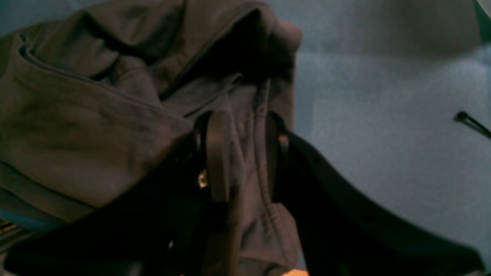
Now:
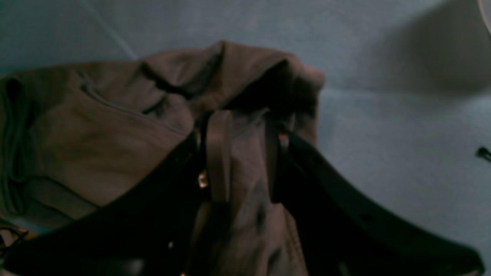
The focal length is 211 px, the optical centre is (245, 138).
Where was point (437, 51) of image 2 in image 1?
[421, 9]
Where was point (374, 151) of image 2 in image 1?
[352, 118]
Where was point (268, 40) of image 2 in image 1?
out of view
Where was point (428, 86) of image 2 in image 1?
[410, 48]
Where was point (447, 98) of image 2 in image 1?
[429, 60]
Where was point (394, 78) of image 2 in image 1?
[375, 38]
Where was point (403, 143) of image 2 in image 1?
[382, 109]
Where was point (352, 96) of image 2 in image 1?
[331, 58]
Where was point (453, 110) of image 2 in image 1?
[434, 74]
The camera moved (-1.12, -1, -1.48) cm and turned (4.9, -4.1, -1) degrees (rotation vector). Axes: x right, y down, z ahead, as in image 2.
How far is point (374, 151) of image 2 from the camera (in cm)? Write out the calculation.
In image 1: (352, 118)
Lens distortion: small
Without the rotation = (352, 118) rotated by (-4.9, 4.1, 1) degrees = (371, 138)
Parallax in y = 138 - 151 = -13 px
Pixels from centre = 138 - 138 = 0 px
Depth = (focal length * move down - pixels from centre * move ahead) / parallax = (211 * (-1) - 0 * (-1.48)) / (-13) = (-211 - 0) / (-13) = -211 / (-13) = 16.2 cm
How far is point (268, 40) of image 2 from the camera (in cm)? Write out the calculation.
In image 1: out of view, so can't triangulate
Estimated depth ≈ 17.4 cm
